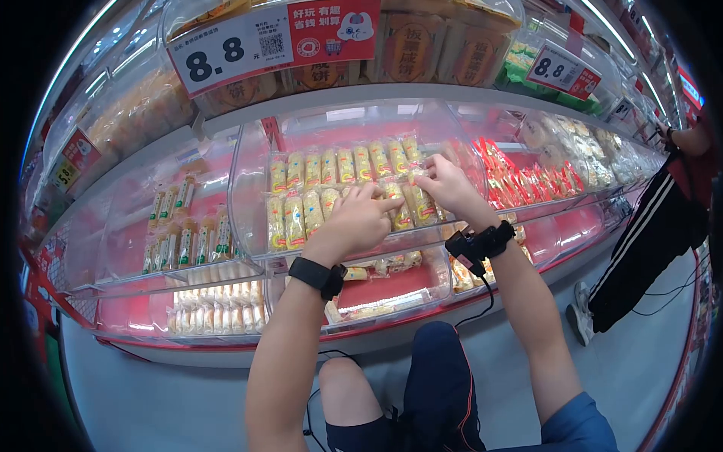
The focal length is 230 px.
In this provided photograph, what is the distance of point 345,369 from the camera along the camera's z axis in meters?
0.380

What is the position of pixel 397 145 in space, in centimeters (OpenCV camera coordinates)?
(7.1, -16.2, 44.5)

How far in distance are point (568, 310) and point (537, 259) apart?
1.785ft

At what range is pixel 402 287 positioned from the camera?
1.805 feet

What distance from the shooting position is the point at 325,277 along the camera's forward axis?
0.210 meters

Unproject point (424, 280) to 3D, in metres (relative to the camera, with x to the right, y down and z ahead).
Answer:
(0.157, 0.136, 0.559)

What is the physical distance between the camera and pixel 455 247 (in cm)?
30.3

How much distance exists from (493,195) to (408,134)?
0.228m

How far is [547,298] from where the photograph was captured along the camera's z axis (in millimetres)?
217

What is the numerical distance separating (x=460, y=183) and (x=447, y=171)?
0.088 feet

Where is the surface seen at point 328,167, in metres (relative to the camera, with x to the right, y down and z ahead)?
(-0.060, -0.107, 0.416)

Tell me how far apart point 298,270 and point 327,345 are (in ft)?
1.497

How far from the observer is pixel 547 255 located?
1.773ft

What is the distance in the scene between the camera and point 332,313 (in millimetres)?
455

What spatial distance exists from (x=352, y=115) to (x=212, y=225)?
0.799 meters

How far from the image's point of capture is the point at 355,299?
52.0cm

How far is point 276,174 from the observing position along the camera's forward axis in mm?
413
